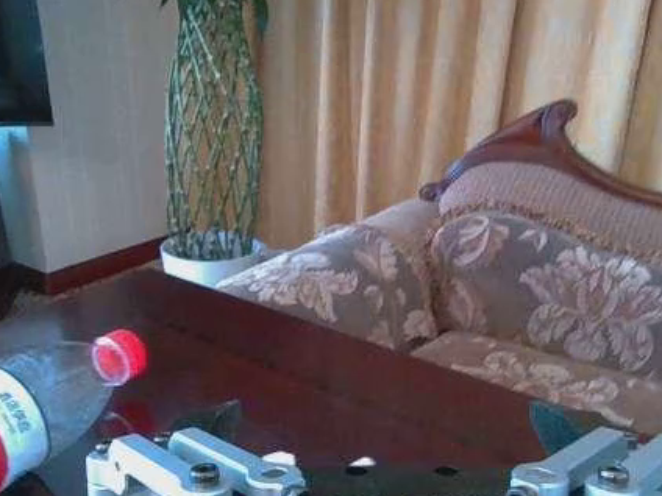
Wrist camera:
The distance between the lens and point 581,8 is 1.87 m.
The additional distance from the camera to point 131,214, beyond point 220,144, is 0.92 m.
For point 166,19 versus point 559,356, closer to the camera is point 559,356.
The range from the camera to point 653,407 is 1.07 m.
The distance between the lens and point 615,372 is 1.19 m.
